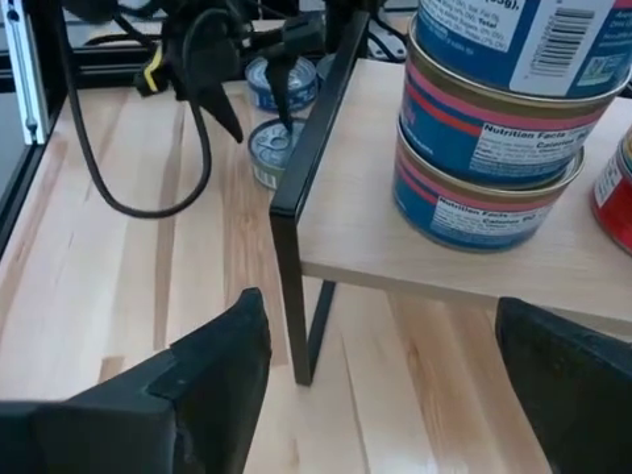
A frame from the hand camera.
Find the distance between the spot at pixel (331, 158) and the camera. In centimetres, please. 24.3 centimetres
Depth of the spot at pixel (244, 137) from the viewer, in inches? 19.4 inches
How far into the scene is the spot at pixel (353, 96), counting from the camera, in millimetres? 288 millimetres
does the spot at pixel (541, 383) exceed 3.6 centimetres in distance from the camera yes
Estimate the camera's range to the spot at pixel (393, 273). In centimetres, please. 19.2 centimetres
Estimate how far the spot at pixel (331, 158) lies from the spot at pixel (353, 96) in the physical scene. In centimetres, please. 7.0 centimetres
